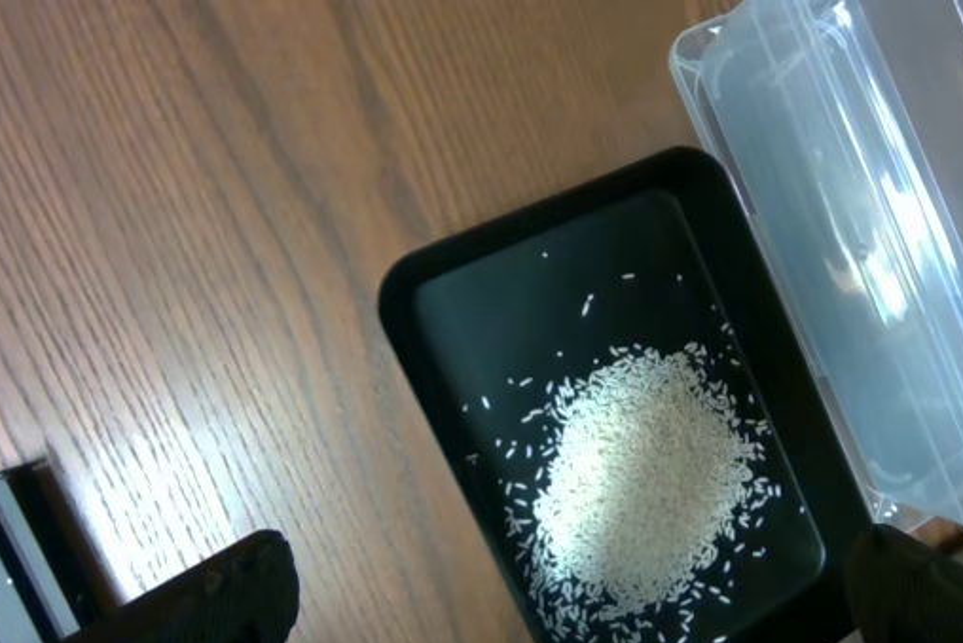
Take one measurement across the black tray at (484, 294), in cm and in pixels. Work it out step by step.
Actual span ~ 18.9 cm
Edges: (477, 515), (809, 376)
Apparent span = sqrt((809 - 477)**2 + (515 - 376)**2) = 360 px
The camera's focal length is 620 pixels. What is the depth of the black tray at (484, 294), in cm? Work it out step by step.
Distance = focal length * actual span / apparent span = 620 * 18.9 / 360 = 32.5 cm
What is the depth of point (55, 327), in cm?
26.3
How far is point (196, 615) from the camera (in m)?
0.07
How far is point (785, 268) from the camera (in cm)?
34.4
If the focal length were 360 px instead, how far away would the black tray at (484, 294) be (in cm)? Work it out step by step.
Distance = focal length * actual span / apparent span = 360 * 18.9 / 360 = 18.9 cm
